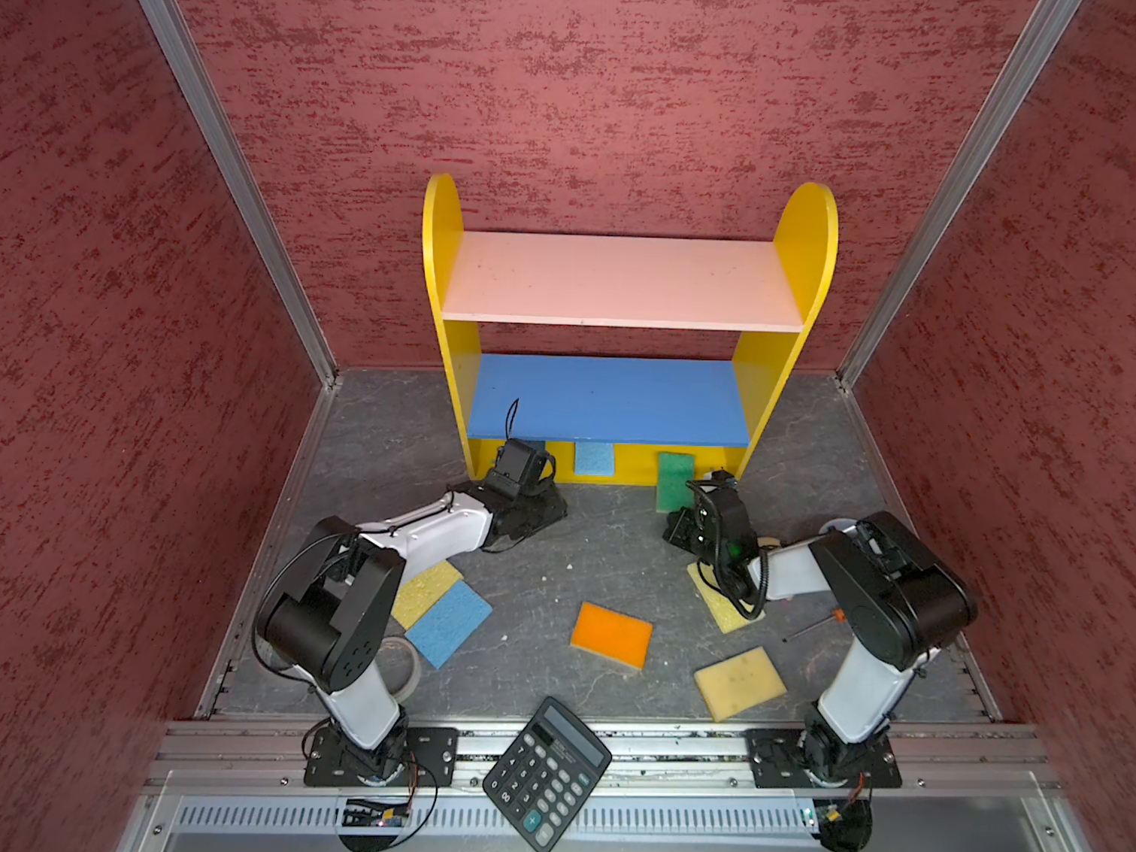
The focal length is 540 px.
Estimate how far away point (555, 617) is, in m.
0.885
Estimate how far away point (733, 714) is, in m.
0.784
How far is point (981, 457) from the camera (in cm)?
88.0
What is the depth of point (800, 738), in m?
0.766
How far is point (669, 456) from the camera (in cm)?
105.3
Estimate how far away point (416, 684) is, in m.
0.807
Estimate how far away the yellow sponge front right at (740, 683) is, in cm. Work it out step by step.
Actual span ≈ 11.7 cm
Edges: (704, 697), (775, 669)
Span in pixels = √((775 − 704)² + (697 − 669)²) = 76 px
Depth = focal length × actual span / span in pixels = 540 × 11.7 / 76 = 83.1 cm
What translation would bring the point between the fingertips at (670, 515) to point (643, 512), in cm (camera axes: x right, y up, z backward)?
-4.7, 0.4, -1.0
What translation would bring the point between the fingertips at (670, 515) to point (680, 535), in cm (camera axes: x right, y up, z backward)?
-0.3, -1.4, 10.6
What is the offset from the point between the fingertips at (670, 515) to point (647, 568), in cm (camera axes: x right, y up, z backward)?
-5.0, -8.1, 6.0
